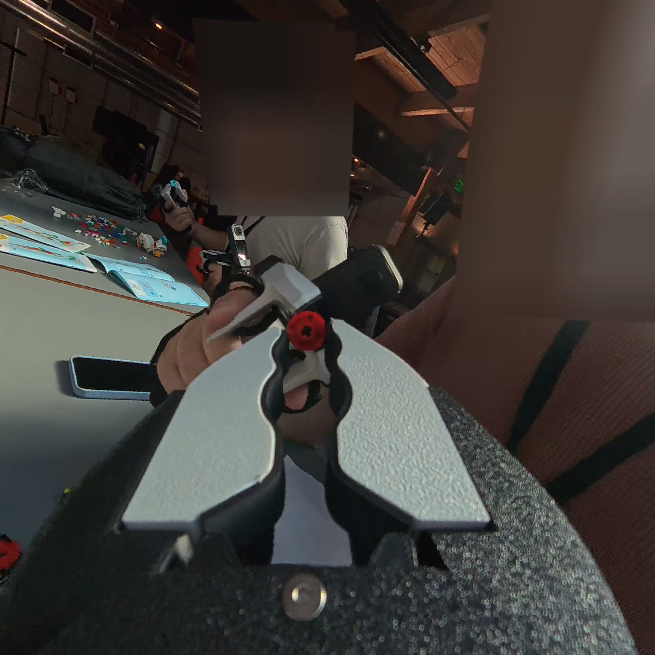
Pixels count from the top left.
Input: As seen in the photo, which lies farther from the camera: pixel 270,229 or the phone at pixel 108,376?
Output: That would be pixel 270,229.
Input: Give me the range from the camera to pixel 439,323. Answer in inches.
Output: Around 16 in.
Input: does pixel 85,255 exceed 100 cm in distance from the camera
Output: No
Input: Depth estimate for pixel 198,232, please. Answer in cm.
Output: 121 cm, roughly.
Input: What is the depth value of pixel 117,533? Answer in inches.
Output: I'd estimate 2 in.
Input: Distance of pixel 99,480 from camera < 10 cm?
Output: Yes
